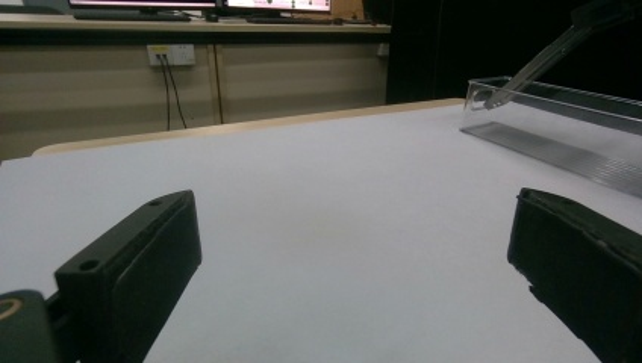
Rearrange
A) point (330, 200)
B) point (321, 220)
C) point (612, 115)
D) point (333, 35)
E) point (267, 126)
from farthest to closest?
point (333, 35), point (267, 126), point (612, 115), point (330, 200), point (321, 220)

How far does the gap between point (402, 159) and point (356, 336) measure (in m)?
0.243

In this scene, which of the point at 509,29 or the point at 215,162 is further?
the point at 509,29

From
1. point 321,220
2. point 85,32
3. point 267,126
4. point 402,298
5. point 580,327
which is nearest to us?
point 580,327

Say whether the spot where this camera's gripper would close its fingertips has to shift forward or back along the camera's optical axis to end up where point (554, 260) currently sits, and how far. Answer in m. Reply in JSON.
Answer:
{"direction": "back", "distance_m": 0.036}

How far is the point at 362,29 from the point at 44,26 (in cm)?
120.5

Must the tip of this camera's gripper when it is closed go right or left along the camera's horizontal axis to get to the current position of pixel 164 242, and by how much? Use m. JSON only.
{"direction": "left", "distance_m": 0.046}

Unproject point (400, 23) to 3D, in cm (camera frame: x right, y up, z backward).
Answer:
(33.4, 65.4, -135.3)

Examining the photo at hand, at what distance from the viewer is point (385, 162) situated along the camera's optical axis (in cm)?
36.7

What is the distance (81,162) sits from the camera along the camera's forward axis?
1.088 feet

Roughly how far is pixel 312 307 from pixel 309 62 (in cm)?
156.2

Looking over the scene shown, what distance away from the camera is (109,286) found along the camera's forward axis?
0.058m

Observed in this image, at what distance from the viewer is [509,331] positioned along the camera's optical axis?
0.593 feet

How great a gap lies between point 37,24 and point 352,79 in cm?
130.4

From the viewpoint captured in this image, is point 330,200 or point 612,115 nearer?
point 330,200

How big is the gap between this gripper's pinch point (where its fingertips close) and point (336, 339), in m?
0.096

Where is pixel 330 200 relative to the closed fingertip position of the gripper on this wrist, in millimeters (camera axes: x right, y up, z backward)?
(-1, -11, -179)

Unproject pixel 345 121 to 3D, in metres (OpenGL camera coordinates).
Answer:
(0.039, 0.089, -0.493)

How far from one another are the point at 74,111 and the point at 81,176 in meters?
1.137

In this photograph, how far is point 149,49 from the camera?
3.973ft

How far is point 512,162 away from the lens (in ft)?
1.276

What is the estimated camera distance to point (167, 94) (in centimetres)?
132.6

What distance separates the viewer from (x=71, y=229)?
0.237 metres

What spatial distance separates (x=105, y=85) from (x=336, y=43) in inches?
39.21

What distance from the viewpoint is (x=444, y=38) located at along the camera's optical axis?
55.97 inches

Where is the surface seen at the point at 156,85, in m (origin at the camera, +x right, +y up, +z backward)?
(-0.646, 0.379, -1.292)

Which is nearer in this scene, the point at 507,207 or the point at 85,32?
the point at 507,207
